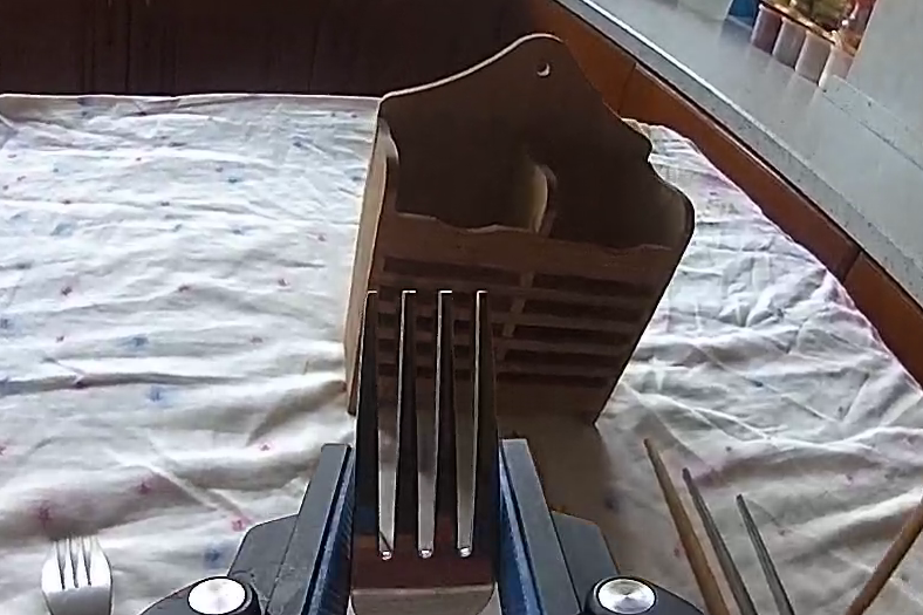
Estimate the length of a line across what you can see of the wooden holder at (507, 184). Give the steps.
True size: about 18.7 cm
Edges: (512, 408), (529, 37)
Apparent size = sqrt((529 - 512)^2 + (408 - 37)^2) = 371 px
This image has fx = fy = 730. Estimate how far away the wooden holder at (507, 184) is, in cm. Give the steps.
Distance = focal length * true size / apparent size = 730 * 18.7 / 371 = 36.8 cm
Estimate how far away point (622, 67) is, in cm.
100.3
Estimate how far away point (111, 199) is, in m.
0.47
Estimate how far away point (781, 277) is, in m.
0.57
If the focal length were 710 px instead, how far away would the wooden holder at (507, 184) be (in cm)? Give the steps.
Distance = focal length * true size / apparent size = 710 * 18.7 / 371 = 35.8 cm
